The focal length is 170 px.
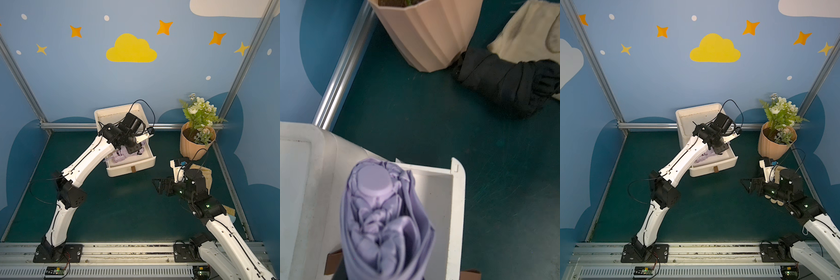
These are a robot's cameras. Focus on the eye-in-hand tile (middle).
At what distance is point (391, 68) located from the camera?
43.8 cm

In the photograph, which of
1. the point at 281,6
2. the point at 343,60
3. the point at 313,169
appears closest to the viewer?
the point at 313,169

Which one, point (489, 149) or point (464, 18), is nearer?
point (464, 18)

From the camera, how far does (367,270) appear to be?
6.0cm

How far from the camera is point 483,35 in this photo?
40.6cm

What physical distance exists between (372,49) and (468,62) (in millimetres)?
264

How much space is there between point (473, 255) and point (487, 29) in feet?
1.364

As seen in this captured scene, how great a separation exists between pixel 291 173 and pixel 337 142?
71 millimetres

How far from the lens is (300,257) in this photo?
133mm

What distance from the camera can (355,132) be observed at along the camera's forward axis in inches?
16.80

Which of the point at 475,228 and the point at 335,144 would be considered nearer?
the point at 335,144

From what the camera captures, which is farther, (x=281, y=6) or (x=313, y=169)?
(x=281, y=6)

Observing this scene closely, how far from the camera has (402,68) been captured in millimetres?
431

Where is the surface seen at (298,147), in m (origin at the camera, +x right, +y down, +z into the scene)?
(-0.138, 0.008, 0.169)

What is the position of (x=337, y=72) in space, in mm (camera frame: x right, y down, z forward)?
(-202, -156, 388)

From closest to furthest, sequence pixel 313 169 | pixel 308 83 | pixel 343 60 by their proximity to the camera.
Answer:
pixel 313 169, pixel 308 83, pixel 343 60

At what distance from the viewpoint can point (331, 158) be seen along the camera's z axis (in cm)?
15.4

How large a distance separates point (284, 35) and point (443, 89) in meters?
0.337

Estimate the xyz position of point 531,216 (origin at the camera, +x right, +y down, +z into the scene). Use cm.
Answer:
(17.4, 11.7, 33.0)

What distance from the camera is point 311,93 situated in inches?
14.60

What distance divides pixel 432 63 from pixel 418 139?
14.7cm

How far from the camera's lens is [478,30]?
41.1 centimetres

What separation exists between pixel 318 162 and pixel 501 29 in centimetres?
42.6
